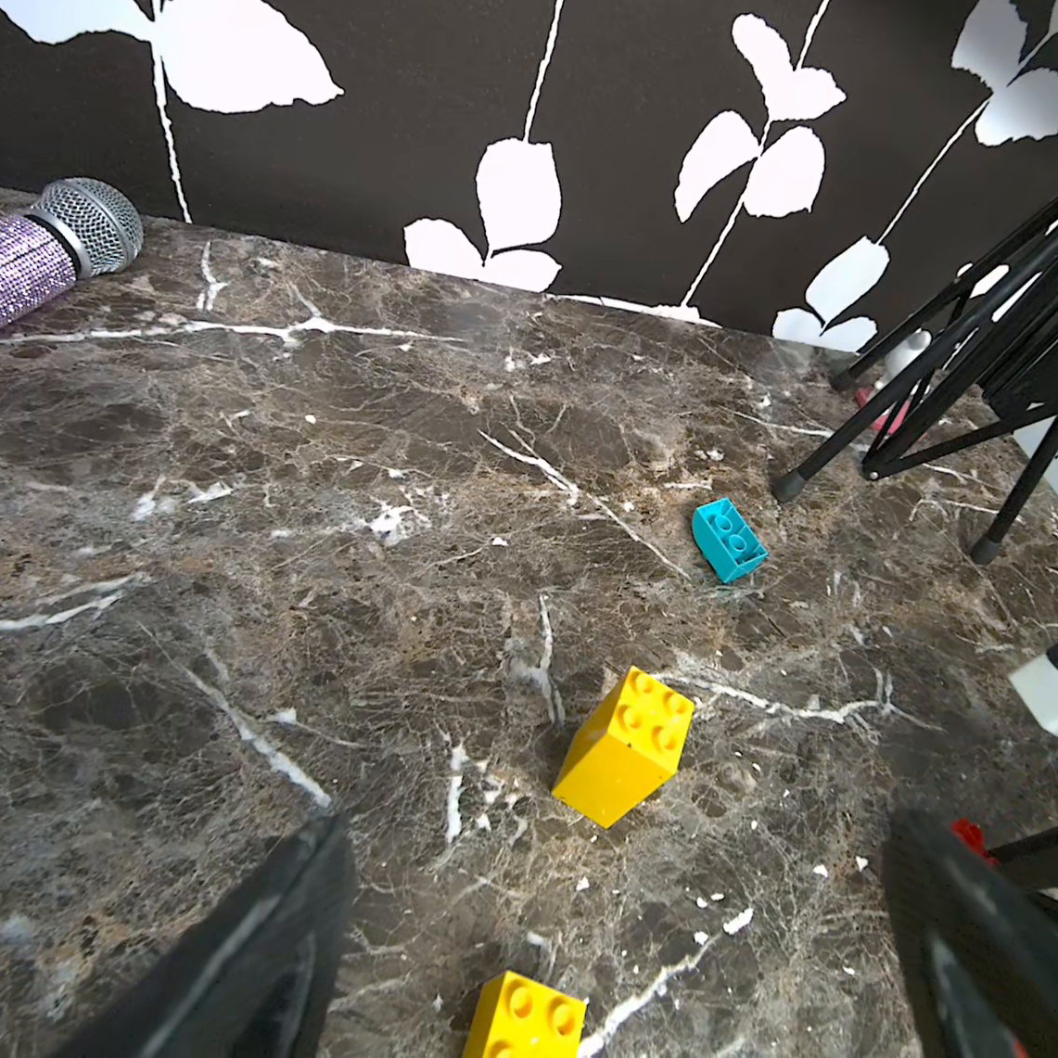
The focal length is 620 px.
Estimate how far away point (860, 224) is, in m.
0.62
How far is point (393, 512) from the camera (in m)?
0.36
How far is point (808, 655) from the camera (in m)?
0.42
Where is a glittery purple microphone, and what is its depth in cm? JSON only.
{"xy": [27, 263], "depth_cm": 32.8}
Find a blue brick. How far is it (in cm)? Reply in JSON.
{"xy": [726, 538], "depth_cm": 42.6}
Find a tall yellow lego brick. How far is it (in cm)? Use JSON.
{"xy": [620, 762], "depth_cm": 25.6}
